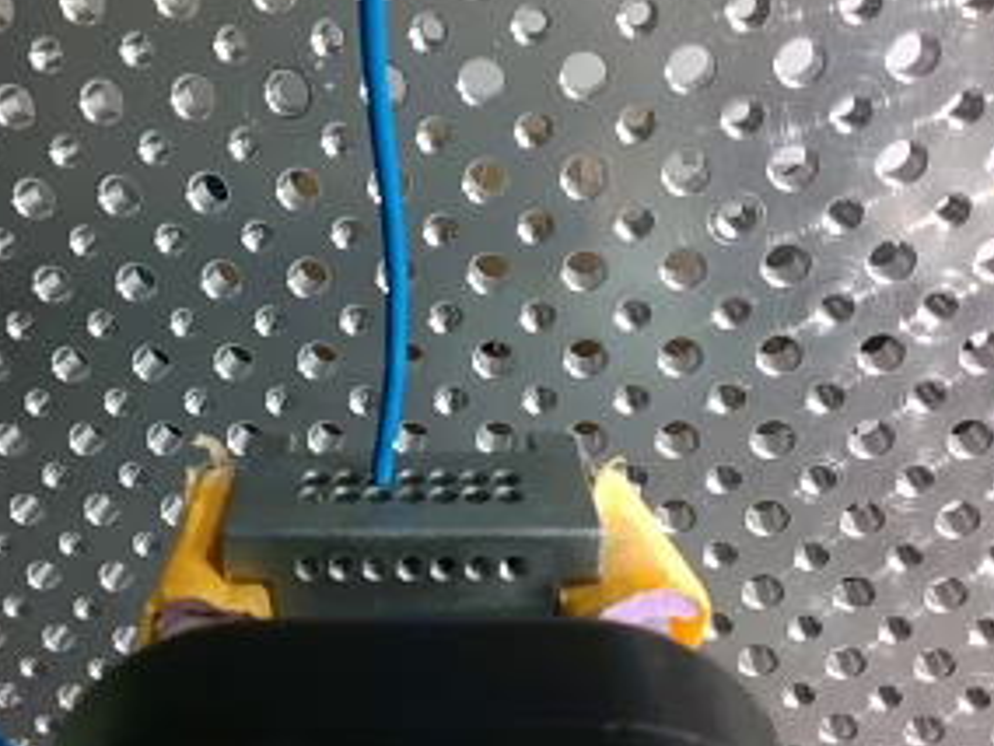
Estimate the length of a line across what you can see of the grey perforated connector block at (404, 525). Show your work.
True span ≈ 4.1 cm
Edges: (225, 525), (596, 525)
Apparent span = 596 − 225 = 371 px
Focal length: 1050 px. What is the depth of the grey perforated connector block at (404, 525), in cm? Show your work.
Distance = focal length × true span / apparent span = 1050 × 4.1 / 371 = 11.6 cm
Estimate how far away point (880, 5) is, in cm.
19.5
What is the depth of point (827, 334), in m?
0.222
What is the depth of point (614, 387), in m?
0.233
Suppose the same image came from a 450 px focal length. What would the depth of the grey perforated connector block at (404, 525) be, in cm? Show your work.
Distance = focal length × true span / apparent span = 450 × 4.1 / 371 = 5.0 cm
